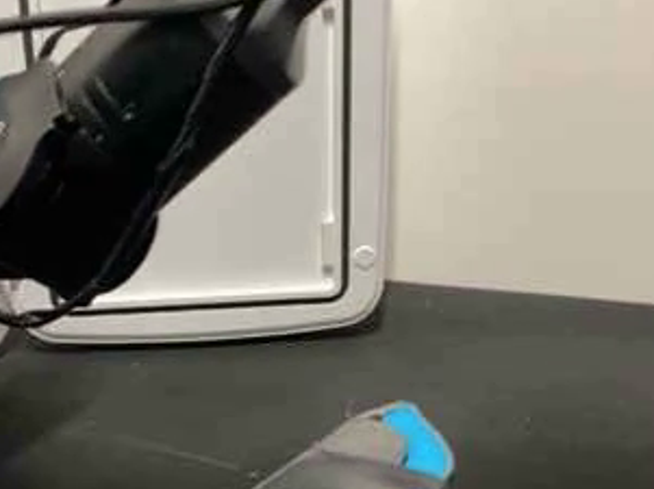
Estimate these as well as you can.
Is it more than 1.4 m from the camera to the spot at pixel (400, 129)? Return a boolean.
false
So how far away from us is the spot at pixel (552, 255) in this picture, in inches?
30.8
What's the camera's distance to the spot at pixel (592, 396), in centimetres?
60.0
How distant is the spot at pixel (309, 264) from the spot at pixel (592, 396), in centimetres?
21.1
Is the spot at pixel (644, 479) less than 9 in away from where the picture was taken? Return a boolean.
false
